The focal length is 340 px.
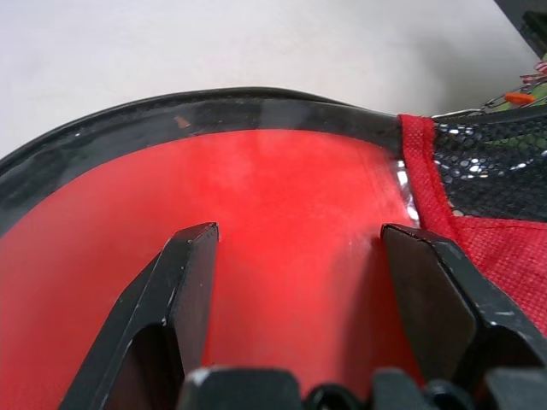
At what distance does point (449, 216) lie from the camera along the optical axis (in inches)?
4.26

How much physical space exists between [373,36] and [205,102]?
148 millimetres

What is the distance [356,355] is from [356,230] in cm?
3.9

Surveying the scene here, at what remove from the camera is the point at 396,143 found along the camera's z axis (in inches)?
4.86

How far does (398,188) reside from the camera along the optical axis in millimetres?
118

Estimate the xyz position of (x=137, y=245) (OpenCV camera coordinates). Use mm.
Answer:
(-42, 12, 104)

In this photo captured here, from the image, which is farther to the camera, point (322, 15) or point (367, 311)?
point (322, 15)

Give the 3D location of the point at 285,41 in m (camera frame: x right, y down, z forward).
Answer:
(0.007, -0.104, 0.211)

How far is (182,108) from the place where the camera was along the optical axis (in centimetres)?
12.7

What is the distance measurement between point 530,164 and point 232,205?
106 millimetres

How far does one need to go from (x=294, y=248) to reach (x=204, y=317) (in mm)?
36

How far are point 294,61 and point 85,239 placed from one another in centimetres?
15.2

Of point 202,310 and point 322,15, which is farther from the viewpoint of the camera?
point 322,15

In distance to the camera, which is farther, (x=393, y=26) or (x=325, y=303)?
(x=393, y=26)

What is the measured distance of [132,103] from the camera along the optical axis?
12.5 centimetres

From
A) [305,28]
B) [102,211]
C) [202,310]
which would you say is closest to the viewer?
[202,310]

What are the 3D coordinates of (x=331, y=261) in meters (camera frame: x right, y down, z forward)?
(0.018, 0.017, 0.106)

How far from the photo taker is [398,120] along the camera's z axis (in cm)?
12.2

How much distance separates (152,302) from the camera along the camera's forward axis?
0.06 m

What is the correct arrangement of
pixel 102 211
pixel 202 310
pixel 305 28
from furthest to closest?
pixel 305 28 > pixel 102 211 > pixel 202 310

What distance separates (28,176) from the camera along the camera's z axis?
107 millimetres

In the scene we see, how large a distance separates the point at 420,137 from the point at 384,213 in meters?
0.03

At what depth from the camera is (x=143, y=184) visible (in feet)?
0.38
